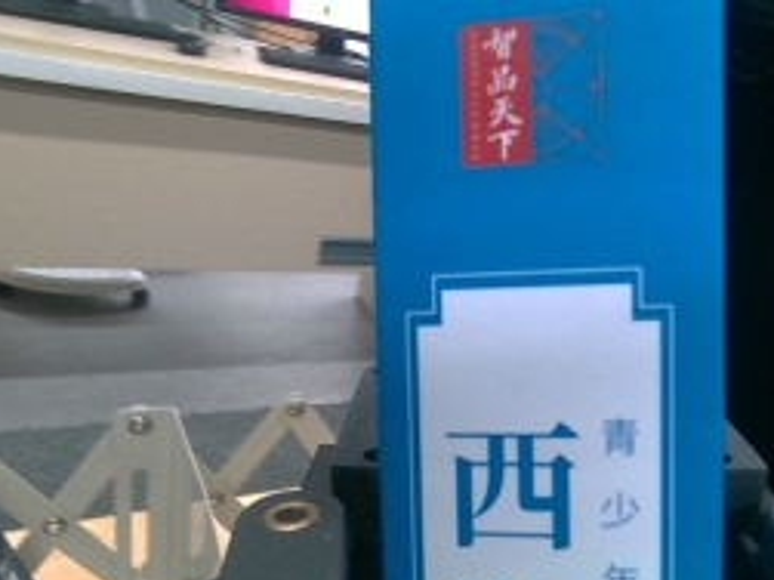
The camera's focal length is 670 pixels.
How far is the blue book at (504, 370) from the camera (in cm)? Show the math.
Real span ≈ 3.5 cm
Endpoints: (380, 370), (723, 370)
Apparent span = 723 - 380 = 343 px
Distance from the camera = focal length × real span / apparent span = 670 × 3.5 / 343 = 6.8 cm
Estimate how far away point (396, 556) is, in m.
0.074
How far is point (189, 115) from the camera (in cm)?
129.3
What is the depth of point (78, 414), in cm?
146.8
